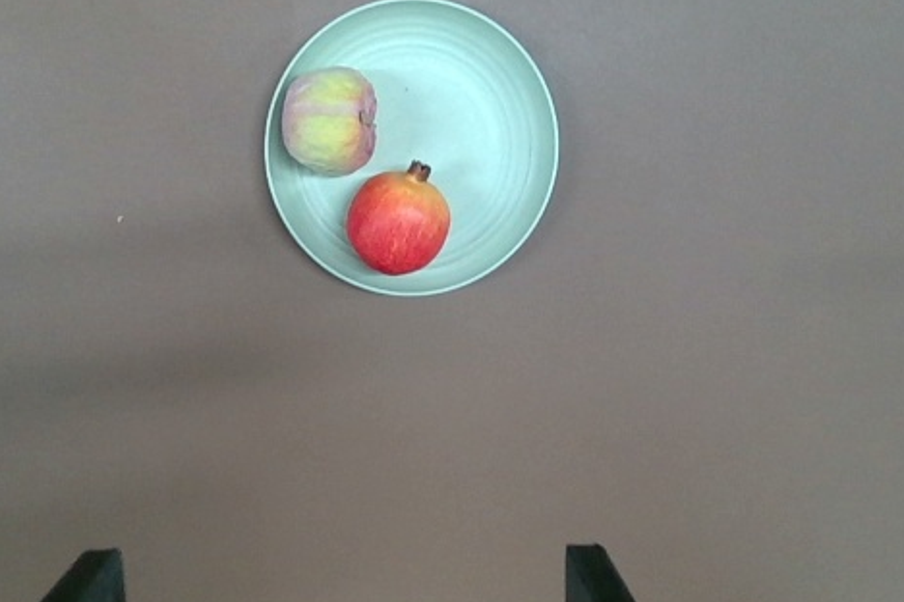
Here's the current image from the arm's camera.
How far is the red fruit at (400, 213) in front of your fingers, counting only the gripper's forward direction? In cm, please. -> The red fruit at (400, 213): 38 cm.
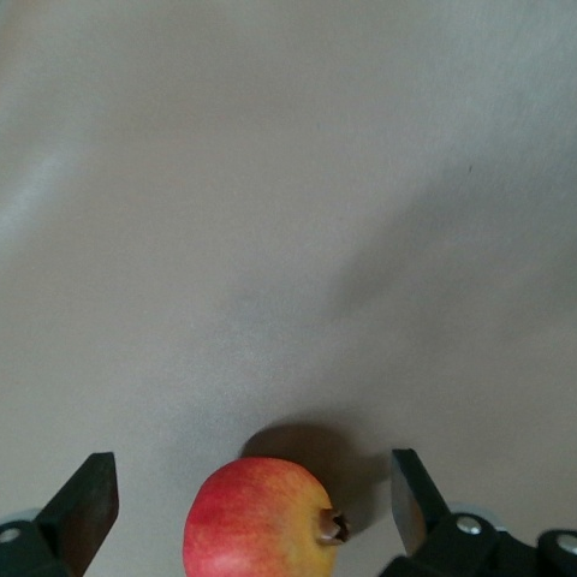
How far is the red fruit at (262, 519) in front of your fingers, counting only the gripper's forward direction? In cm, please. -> The red fruit at (262, 519): 5 cm.
